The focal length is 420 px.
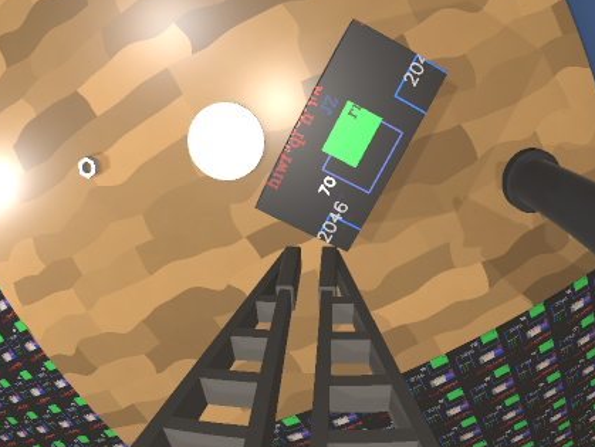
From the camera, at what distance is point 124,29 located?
46.6cm

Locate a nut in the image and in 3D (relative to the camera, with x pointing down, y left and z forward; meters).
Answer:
(84, 166), at (-0.072, 0.296, 0.523)

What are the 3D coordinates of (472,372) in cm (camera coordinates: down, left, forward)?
(66.0, -73.5, 161.4)

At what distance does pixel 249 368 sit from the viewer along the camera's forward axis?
2.066 ft

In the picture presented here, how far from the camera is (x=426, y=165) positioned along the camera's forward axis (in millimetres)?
514

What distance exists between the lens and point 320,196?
445 mm

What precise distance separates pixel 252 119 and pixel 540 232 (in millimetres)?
439

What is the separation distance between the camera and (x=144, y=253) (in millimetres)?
569

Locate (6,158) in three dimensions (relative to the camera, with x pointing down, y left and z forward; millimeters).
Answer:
(-87, 450, 529)

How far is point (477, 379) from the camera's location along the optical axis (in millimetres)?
1629

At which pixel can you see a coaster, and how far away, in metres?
[226,141], 0.508 metres

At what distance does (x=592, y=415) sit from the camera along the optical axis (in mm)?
1755

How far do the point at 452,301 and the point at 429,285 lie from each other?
48 mm

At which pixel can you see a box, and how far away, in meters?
(350, 135), 0.422 meters

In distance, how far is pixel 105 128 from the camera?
0.510 meters

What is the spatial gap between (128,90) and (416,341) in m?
0.546
